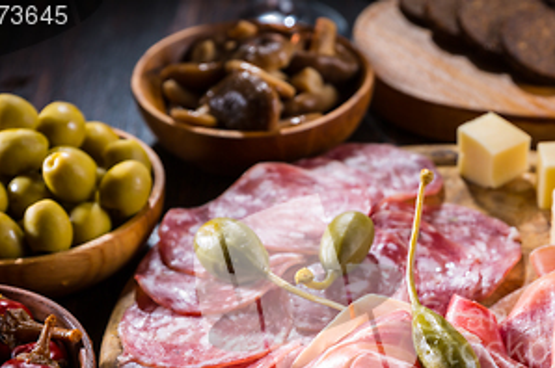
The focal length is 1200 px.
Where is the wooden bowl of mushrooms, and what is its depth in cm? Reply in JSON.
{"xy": [252, 92], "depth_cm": 57.3}
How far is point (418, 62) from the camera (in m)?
0.67
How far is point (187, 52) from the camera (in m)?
0.64
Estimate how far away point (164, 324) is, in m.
0.49
